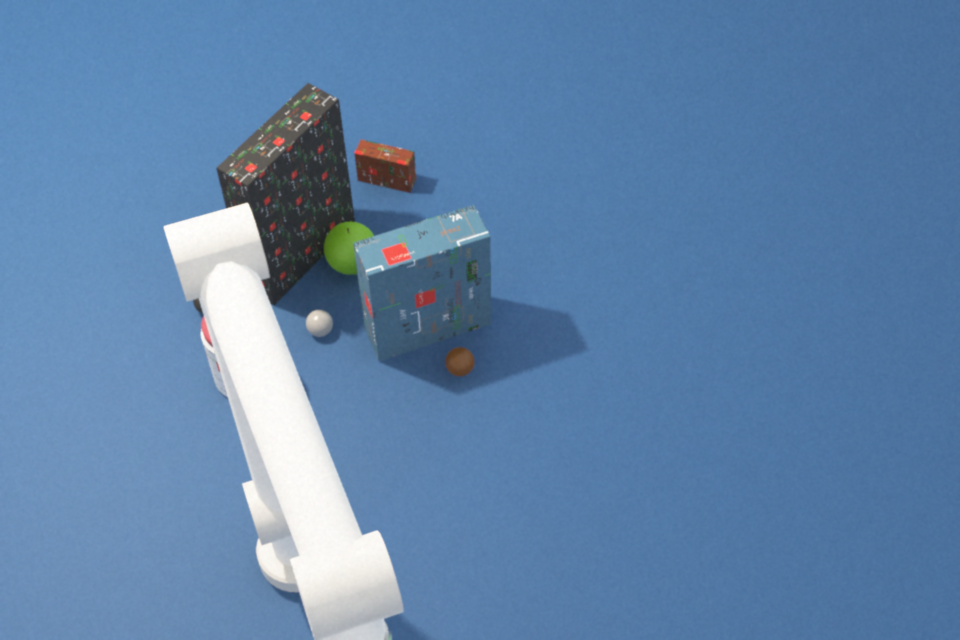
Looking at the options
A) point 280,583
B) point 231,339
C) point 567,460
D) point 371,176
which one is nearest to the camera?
point 231,339

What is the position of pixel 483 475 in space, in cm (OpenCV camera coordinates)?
(0.5, 21.7, 203.3)

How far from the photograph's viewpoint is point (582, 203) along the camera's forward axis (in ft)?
7.583

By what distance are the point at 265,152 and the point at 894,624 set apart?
41.39 inches

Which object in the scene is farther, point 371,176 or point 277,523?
point 371,176

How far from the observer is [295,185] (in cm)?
208.0

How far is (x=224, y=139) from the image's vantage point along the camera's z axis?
239.9cm

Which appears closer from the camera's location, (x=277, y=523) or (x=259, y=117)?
(x=277, y=523)

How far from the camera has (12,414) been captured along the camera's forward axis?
82.69 inches

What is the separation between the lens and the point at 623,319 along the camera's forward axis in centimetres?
218.2

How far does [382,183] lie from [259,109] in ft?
0.897

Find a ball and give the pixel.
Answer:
[319, 323]

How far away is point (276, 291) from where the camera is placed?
2.187 metres

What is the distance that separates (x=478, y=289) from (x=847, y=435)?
563mm

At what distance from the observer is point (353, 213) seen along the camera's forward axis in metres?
2.272

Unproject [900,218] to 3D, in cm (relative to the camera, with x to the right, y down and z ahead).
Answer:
(66.0, -15.9, 228.6)

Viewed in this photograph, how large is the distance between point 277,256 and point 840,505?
876mm

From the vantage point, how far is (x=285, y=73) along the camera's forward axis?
2.483m
